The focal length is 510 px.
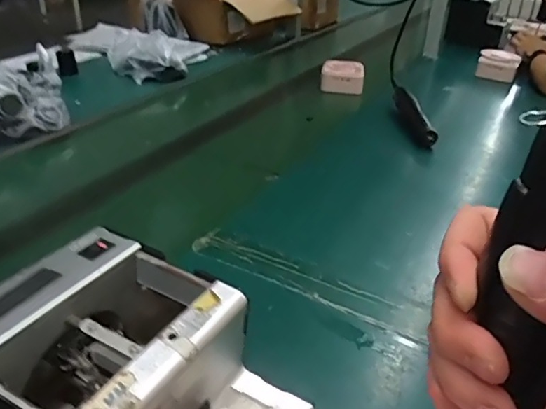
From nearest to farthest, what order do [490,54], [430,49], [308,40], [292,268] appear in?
1. [292,268]
2. [490,54]
3. [430,49]
4. [308,40]

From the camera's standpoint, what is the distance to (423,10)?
1.421 meters

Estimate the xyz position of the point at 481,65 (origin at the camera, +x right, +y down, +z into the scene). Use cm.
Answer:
(54.8, -36.6, 130.8)

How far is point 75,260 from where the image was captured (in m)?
0.324

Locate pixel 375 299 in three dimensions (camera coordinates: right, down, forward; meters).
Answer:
(0.109, 0.101, 0.534)

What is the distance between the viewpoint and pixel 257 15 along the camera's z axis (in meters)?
1.415

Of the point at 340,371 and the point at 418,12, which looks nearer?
the point at 340,371

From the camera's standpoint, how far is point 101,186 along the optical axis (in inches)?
41.69

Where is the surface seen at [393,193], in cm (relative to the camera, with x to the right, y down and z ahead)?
(25.1, -2.3, 104.5)

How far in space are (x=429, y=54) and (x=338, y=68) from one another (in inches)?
17.57

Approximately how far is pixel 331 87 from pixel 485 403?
1.015 metres

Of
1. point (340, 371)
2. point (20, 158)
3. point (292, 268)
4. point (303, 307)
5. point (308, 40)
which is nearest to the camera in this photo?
point (340, 371)

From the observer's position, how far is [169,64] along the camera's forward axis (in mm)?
1145

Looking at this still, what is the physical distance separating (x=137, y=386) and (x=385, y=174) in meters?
0.855

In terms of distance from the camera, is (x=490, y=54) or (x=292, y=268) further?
(x=490, y=54)

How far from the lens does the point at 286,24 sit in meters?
1.579

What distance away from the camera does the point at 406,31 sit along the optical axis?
4.699 ft

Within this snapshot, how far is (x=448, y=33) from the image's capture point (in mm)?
1584

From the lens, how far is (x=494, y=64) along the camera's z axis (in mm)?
1298

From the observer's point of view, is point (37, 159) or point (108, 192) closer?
point (37, 159)

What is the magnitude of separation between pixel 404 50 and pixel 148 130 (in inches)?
29.89

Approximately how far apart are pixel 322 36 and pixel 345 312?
1.446 metres

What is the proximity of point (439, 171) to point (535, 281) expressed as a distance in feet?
2.622
